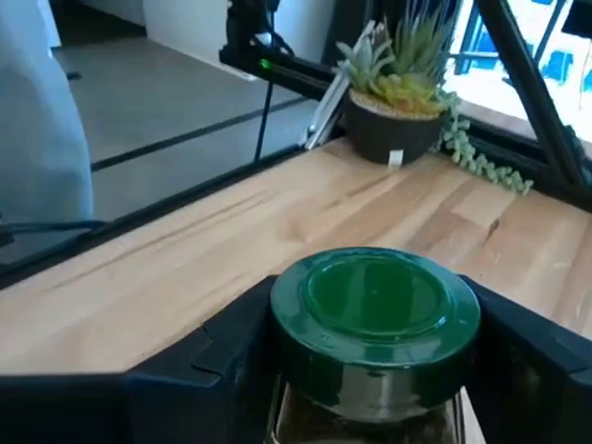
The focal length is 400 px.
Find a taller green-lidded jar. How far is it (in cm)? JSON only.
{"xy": [378, 312], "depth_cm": 8.7}
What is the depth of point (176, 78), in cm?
240.9
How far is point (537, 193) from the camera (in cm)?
38.5
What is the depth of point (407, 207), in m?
0.341
